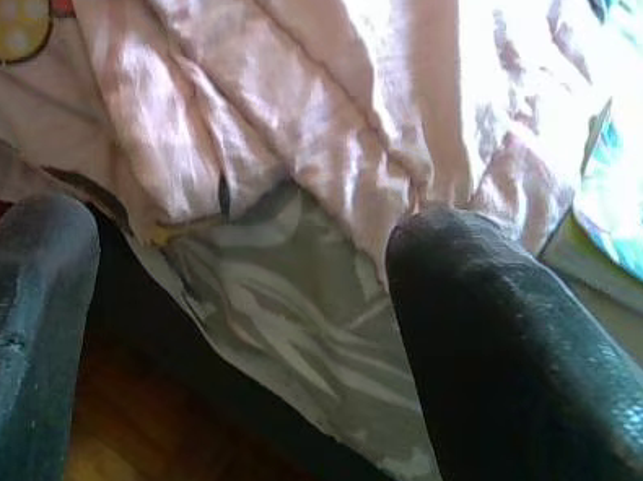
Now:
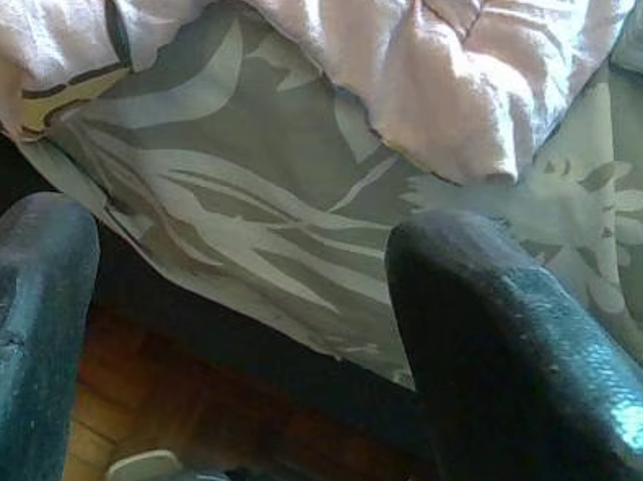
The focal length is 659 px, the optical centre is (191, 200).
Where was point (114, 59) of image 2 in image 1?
[218, 210]
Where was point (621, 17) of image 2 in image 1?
[546, 234]
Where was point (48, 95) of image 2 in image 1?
[174, 227]
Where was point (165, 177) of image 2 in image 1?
[235, 281]
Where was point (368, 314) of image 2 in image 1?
[363, 407]
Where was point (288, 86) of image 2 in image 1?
[327, 240]
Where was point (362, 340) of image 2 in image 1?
[356, 427]
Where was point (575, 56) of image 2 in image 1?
hidden
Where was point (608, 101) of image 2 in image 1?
hidden
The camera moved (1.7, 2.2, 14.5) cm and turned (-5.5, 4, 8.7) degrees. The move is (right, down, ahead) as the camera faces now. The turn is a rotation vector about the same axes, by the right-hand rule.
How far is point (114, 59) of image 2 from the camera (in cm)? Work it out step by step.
Match in image 1: (218, 210)
Lens distortion: small
Corrected for the turn = (218, 210) rotated by (5.5, -4, -8.7) degrees = (169, 146)
Disparity in y = 146 - 59 = 87 px
Pixels from centre = 146 - 200 = -54 px
Depth = (focal length · move down - pixels from centre · move ahead) / disparity = (659 · 2.2 - (-54) · 14.5) / 87 = (1449.8 - (-783)) / 87 = 2232.8 / 87 = 25.7 cm
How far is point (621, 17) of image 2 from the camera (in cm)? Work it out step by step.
Match in image 1: (546, 234)
Lens distortion: too large to triangulate
Depth by eye ≈ 23.9 cm
